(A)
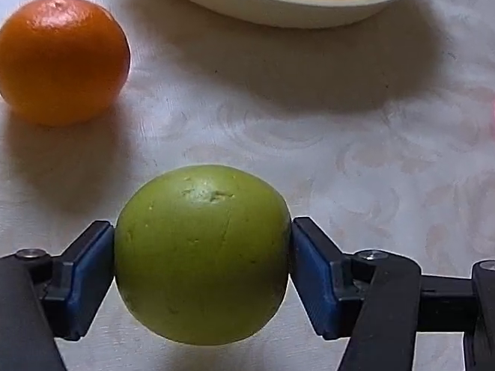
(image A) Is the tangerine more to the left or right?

left

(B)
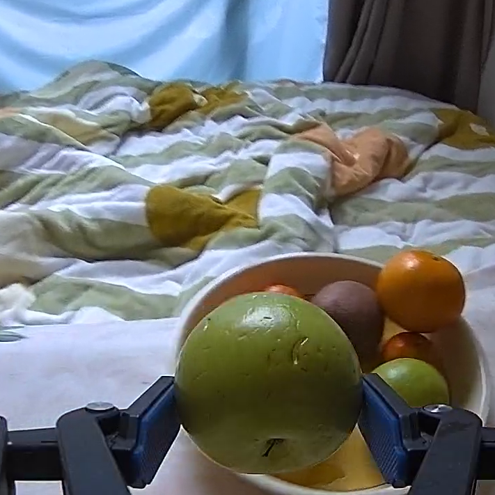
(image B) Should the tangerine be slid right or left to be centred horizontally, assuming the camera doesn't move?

left

